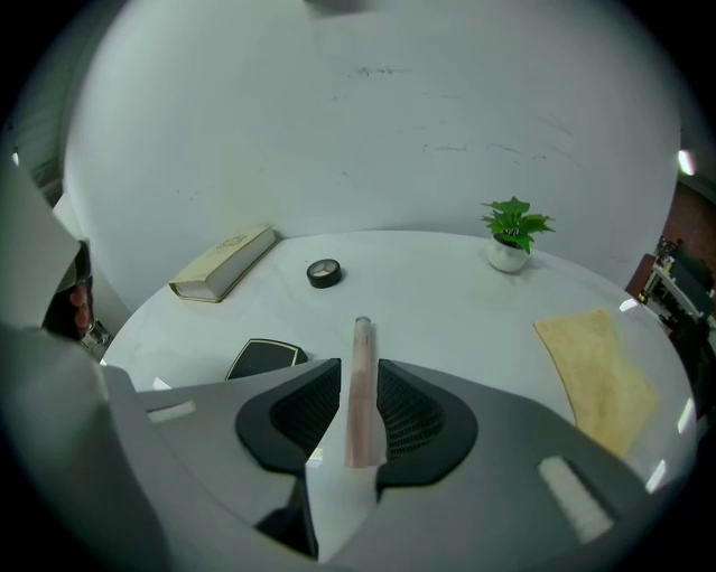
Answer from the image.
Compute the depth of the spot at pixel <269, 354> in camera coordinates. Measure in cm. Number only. 13.8
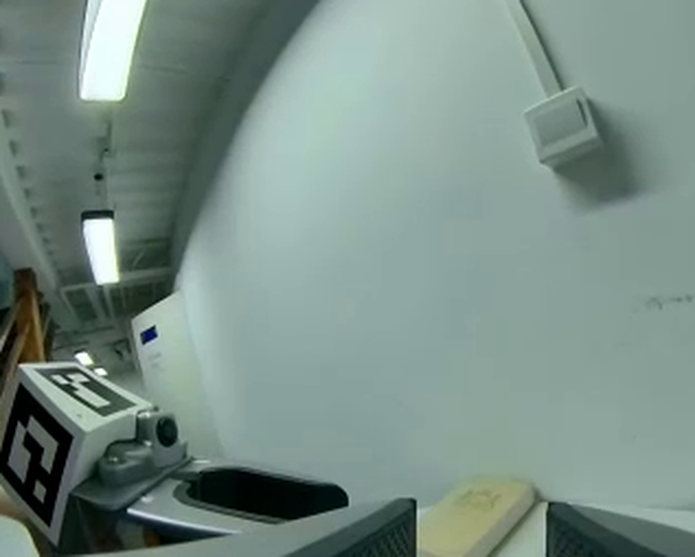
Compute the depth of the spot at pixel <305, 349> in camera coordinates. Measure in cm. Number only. 108.5
